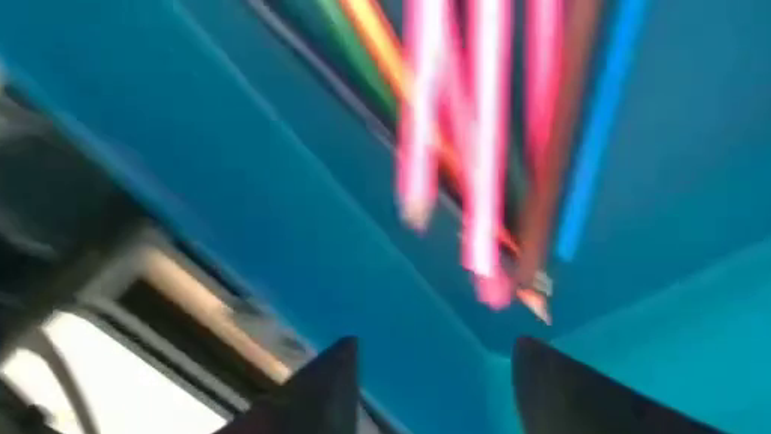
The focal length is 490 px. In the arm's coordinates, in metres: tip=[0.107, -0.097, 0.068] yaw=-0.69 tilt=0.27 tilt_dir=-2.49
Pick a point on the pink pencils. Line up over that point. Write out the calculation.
Pink pencils: at (482, 136)
Going straight down, the gripper lands at: (436, 198)
Offset right in the picture ≈ 0.013 m
Offset up in the picture ≈ 0.029 m
Picture right, in the arm's axes = (cos(yaw), sin(yaw)) = (cos(-0.69), sin(-0.69)) = (0.771, -0.637)
Picture up, in the arm's axes = (-sin(yaw), cos(yaw)) = (0.637, 0.771)
Move = offset right × picture right + offset up × picture up = 0.013 × (0.771, -0.637) + 0.029 × (0.637, 0.771) = (0.028, 0.014) m
New position = tip + move = (0.107, -0.097) + (0.028, 0.014) = (0.135, -0.083) m
Distance to move = √(0.028² + 0.014²) = 0.031 m
Lined up before moving (within 0.02 m)? 0.031 ≥ 0.02, so no
